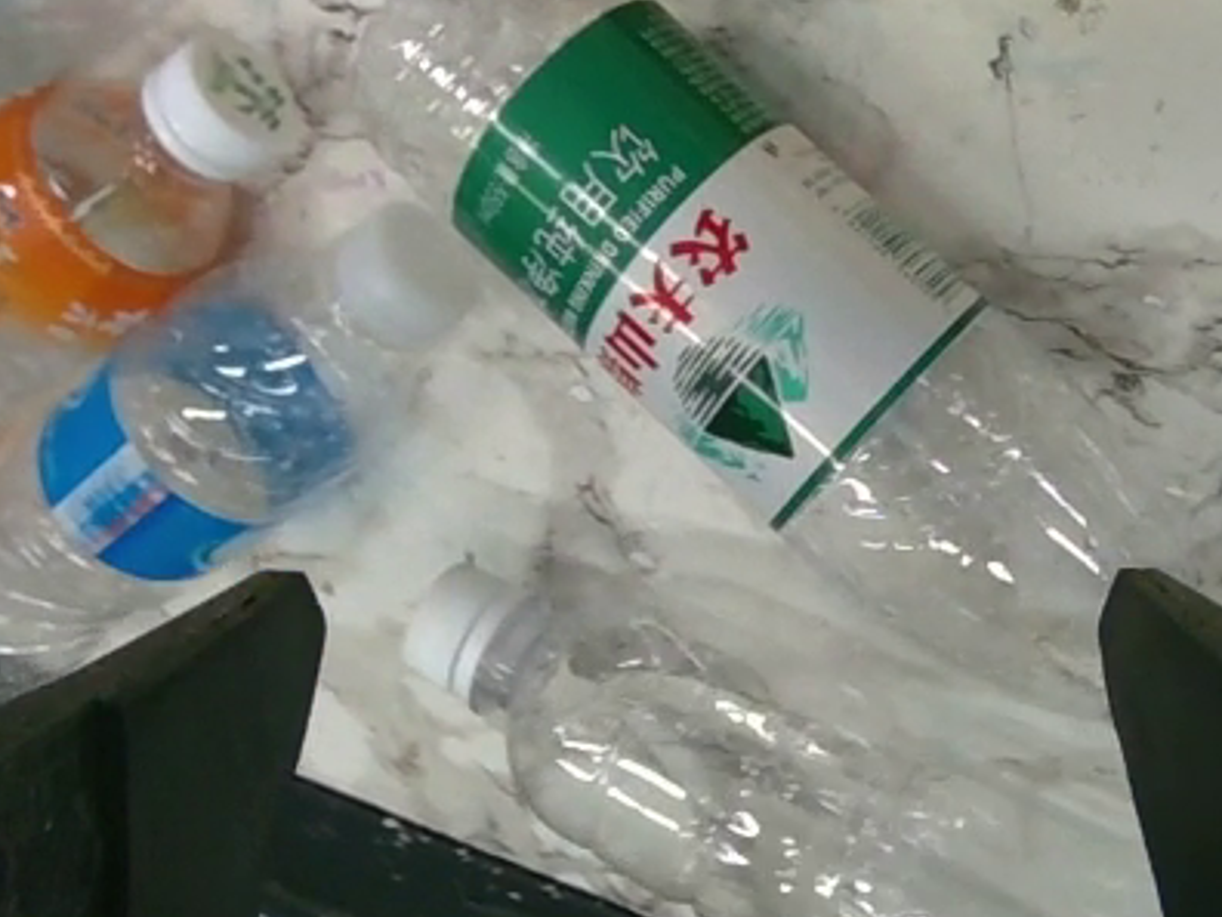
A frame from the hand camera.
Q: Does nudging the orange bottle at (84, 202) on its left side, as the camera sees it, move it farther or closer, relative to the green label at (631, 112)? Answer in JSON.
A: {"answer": "closer"}
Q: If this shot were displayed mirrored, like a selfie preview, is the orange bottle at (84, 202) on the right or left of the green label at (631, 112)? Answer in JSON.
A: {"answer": "right"}
